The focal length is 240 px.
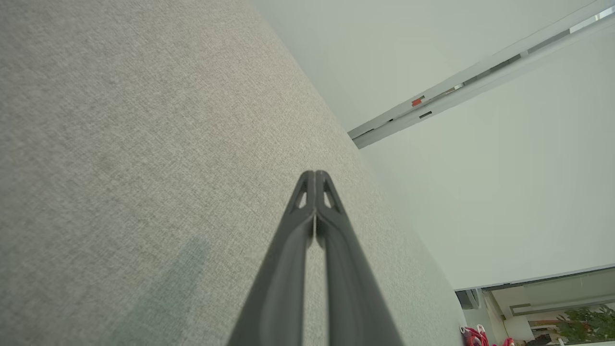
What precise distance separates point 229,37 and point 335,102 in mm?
482

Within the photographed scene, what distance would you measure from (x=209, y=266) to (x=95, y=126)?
104mm

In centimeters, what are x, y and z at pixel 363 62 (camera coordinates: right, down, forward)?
(14.5, -27.1, 62.8)

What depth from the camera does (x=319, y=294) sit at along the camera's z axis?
20.4cm

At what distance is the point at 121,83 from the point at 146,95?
15mm

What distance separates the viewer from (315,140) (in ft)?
1.013

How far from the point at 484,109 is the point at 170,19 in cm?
75.0

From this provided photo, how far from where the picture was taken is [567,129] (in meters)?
0.617

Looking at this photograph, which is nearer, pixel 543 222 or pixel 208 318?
pixel 208 318

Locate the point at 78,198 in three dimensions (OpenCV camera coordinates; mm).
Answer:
(-114, 18, 109)

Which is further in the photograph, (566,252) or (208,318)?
(566,252)

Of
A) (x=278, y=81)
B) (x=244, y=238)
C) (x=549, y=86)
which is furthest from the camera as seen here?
(x=549, y=86)

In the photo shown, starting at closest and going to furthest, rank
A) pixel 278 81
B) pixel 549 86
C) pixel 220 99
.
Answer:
pixel 220 99
pixel 278 81
pixel 549 86

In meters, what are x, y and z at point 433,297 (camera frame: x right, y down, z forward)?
(0.232, 0.255, 0.431)

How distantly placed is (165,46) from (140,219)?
5.48 inches

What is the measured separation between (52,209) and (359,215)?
29.0 centimetres

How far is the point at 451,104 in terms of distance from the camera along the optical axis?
64.8cm

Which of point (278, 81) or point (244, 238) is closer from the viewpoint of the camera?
point (244, 238)

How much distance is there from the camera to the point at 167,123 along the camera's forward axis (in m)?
0.158

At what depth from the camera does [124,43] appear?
0.516 ft

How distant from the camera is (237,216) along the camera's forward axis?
6.77 inches

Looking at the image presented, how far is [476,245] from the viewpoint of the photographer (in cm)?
91.9

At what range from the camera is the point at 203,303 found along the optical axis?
5.29 inches
